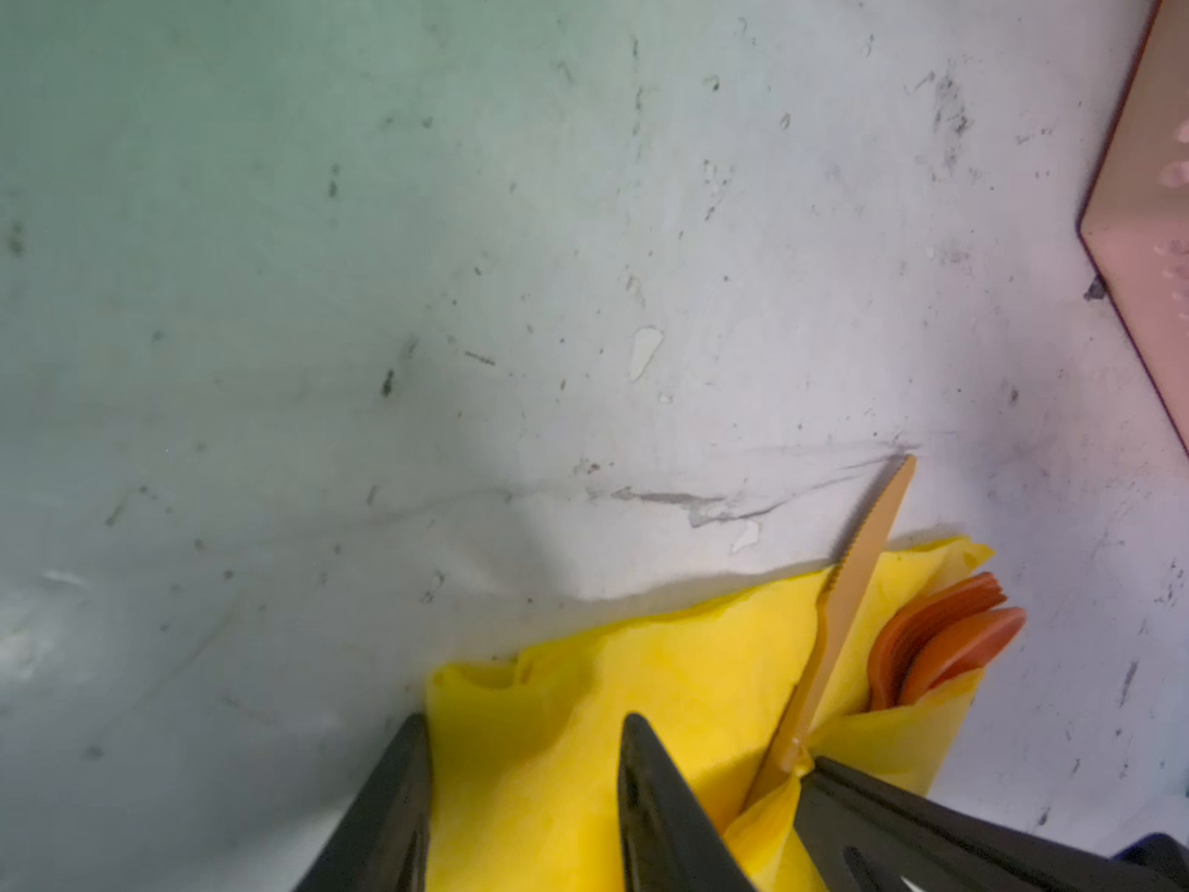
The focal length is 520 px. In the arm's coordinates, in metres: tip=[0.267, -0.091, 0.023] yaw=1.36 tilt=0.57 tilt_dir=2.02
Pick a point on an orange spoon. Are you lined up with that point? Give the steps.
Orange spoon: at (967, 644)
Going straight down, the gripper lands at: (509, 727)
Gap right in the picture: about 0.152 m
Gap up in the picture: about -0.013 m, after correcting for the viewing angle (in raw pixels, the point is above the landing spot)
Picture right, in the arm's axes = (cos(yaw), sin(yaw)) = (cos(1.36), sin(1.36)) = (0.209, 0.978)
Picture up, in the arm's axes = (-sin(yaw), cos(yaw)) = (-0.978, 0.209)
Move = gap right * picture right + gap up * picture up = 0.152 * (0.209, 0.978) + (-0.013) * (-0.978, 0.209) = (0.044, 0.146) m
Goal = tip + move = (0.267, -0.091) + (0.044, 0.146) = (0.311, 0.055) m
Length of the move = sqrt(0.044^2 + 0.146^2) = 0.152 m
Lined up (within 0.02 m)? 0.152 >= 0.02, so no
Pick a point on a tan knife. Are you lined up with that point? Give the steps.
Tan knife: at (840, 597)
Going straight down, the gripper lands at: (509, 727)
Gap right in the picture: about 0.105 m
Gap up in the picture: about 0.005 m
Picture right, in the arm's axes = (cos(yaw), sin(yaw)) = (cos(1.36), sin(1.36)) = (0.209, 0.978)
Picture up, in the arm's axes = (-sin(yaw), cos(yaw)) = (-0.978, 0.209)
Move = gap right * picture right + gap up * picture up = 0.105 * (0.209, 0.978) + 0.005 * (-0.978, 0.209) = (0.017, 0.104) m
Goal = tip + move = (0.267, -0.091) + (0.017, 0.104) = (0.284, 0.013) m
Length of the move = sqrt(0.017^2 + 0.104^2) = 0.105 m
Lined up (within 0.02 m)? 0.105 >= 0.02, so no
